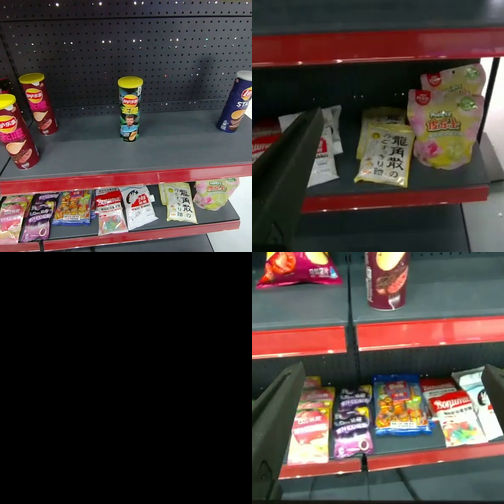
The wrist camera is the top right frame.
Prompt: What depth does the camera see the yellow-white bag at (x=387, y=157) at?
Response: 0.733 m

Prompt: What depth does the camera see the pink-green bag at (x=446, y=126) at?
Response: 0.649 m

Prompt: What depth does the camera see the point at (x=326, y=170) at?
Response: 0.725 m

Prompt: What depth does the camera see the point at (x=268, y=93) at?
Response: 0.868 m

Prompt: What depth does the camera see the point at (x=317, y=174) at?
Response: 0.716 m

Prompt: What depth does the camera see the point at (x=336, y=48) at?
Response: 0.384 m

